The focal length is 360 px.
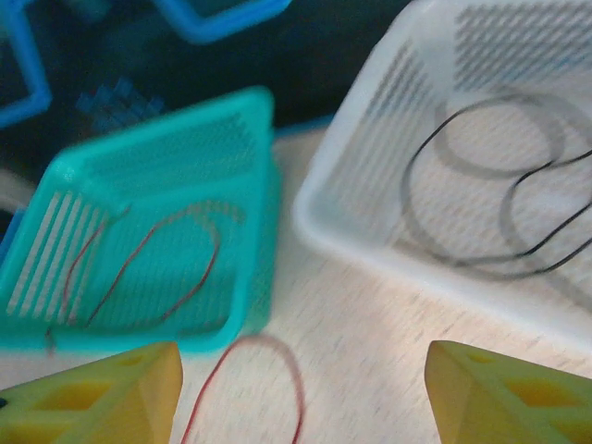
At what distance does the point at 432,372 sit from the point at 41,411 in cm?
8.3

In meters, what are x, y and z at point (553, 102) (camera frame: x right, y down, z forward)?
(0.237, -0.114, 0.332)

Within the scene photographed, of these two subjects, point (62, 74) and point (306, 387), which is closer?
point (306, 387)

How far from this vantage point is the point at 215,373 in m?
0.37

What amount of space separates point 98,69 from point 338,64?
0.949 ft

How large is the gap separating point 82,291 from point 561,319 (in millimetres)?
525

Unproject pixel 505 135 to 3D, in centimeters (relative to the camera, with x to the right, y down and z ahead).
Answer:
(19.9, -8.6, 34.3)

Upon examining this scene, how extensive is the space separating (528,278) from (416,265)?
0.389 feet

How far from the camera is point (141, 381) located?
0.07 metres

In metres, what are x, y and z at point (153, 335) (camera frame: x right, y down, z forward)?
(-0.125, 0.095, 0.312)

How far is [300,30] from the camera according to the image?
37.2 centimetres

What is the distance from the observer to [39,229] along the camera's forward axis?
18.11 inches

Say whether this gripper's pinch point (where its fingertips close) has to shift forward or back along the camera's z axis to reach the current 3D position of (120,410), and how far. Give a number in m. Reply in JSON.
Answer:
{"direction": "back", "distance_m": 0.028}

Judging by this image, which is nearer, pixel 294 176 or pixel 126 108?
pixel 294 176

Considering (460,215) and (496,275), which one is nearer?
(496,275)

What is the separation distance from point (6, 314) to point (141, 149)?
24.6 centimetres

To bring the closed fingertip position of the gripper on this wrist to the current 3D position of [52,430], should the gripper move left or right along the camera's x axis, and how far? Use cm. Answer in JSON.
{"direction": "left", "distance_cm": 4.2}

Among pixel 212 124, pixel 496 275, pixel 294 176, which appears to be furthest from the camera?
pixel 294 176

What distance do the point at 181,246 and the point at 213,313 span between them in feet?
0.36

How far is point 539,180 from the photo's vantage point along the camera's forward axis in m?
0.31

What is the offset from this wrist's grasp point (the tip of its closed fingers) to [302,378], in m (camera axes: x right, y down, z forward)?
(0.004, 0.106, 0.239)

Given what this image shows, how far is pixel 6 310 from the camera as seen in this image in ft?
1.36

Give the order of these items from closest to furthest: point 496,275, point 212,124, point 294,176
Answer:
point 496,275
point 212,124
point 294,176

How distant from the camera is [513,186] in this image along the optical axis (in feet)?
1.05

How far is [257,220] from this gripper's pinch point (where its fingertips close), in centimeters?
21.0

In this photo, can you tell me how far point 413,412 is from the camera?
28.5cm

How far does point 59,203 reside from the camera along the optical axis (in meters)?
0.49
